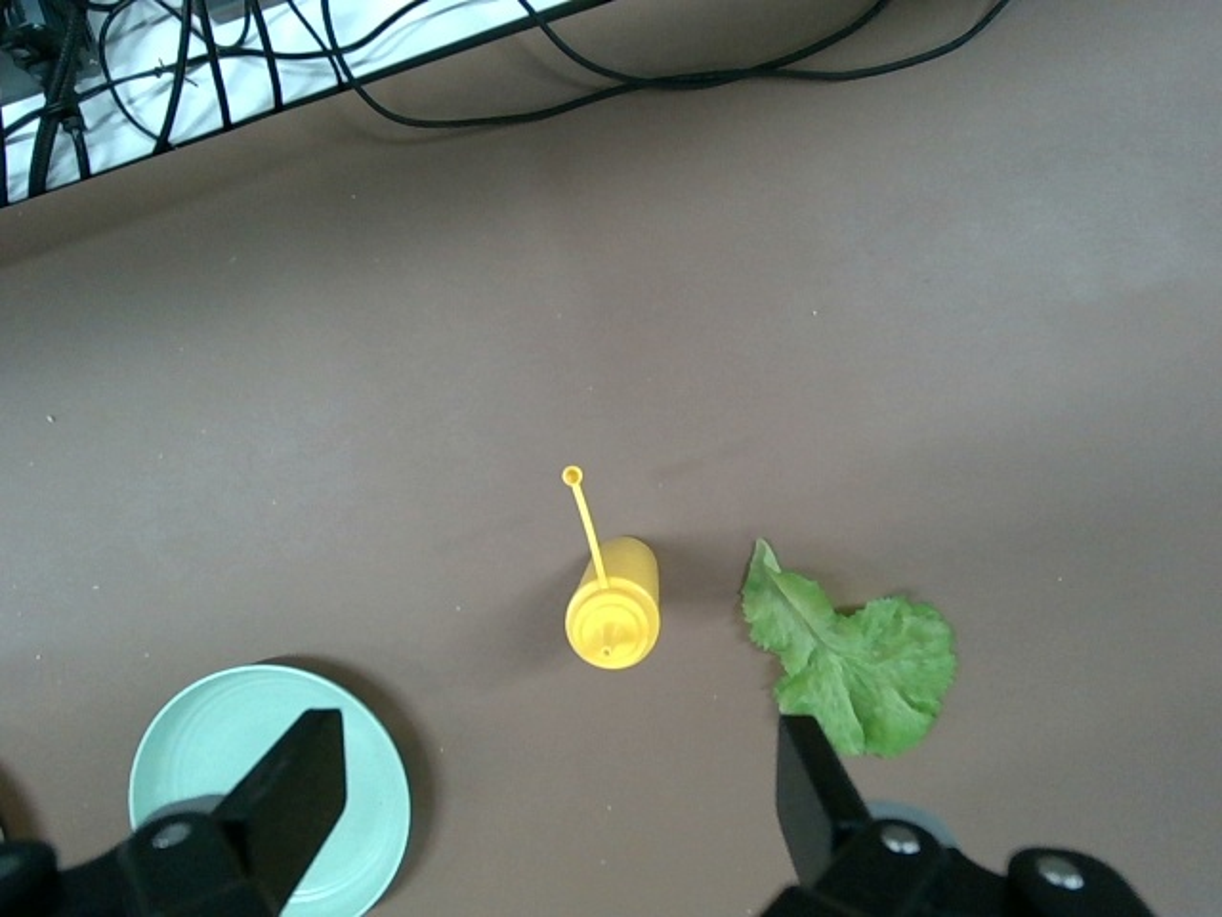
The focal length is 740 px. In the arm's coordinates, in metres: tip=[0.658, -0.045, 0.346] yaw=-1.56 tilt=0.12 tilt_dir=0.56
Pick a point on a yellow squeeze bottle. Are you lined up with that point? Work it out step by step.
Yellow squeeze bottle: at (613, 621)
Spot straight below the gripper: (620, 568)
Gap right in the picture ≈ -0.002 m
Gap up in the picture ≈ -0.020 m
Picture right, in the arm's axes = (cos(yaw), sin(yaw)) = (cos(-1.56), sin(-1.56)) = (0.011, -1.000)
Picture up, in the arm's axes = (-sin(yaw), cos(yaw)) = (1.000, 0.011)
Move = gap right × picture right + gap up × picture up = -0.002 × (0.011, -1.000) + (-0.020) × (1.000, 0.011) = (-0.020, 0.002) m
Target = tip + move = (0.658, -0.045) + (-0.020, 0.002) = (0.638, -0.043) m
Length of the move = √((-0.020)² + 0.002²) = 0.02010 m
Lined up (within 0.02 m)? 0.02010 ≥ 0.02, so no
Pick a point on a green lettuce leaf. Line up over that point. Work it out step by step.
Green lettuce leaf: at (871, 669)
Spot straight below the gripper: (620, 568)
Gap right in the picture ≈ 0.161 m
Gap up in the picture ≈ -0.086 m
Picture right, in the arm's axes = (cos(yaw), sin(yaw)) = (cos(-1.56), sin(-1.56)) = (0.011, -1.000)
Picture up, in the arm's axes = (-sin(yaw), cos(yaw)) = (1.000, 0.011)
Move = gap right × picture right + gap up × picture up = 0.161 × (0.011, -1.000) + (-0.086) × (1.000, 0.011) = (-0.084, -0.162) m
Target = tip + move = (0.658, -0.045) + (-0.084, -0.162) = (0.574, -0.207) m
Length of the move = √((-0.084)² + (-0.162)²) = 0.182 m
Lined up before moving (within 0.02 m)? 0.182 ≥ 0.02, so no
